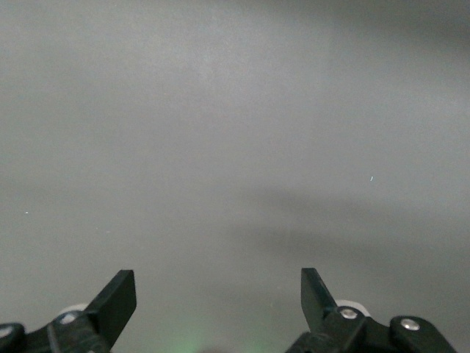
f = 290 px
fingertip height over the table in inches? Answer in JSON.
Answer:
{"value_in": 15.8}
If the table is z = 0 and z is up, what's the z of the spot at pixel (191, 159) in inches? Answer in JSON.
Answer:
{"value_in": 0.0}
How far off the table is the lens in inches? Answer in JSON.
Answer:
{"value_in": 21.5}
